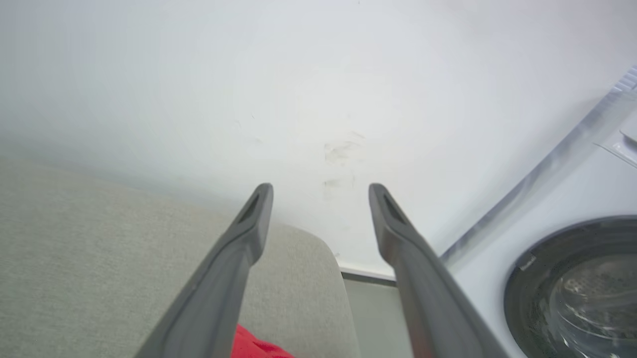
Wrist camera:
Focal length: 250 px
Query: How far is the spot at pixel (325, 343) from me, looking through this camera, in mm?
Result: Roughly 317mm
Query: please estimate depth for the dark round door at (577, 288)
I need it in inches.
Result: Roughly 22.0in
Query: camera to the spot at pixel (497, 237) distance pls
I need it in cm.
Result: Roughly 69.0cm
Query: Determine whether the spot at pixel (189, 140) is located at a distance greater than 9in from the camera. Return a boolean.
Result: True
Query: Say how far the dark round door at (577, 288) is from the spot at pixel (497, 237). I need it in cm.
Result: Roughly 20.2cm
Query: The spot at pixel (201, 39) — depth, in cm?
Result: Roughly 42.2cm
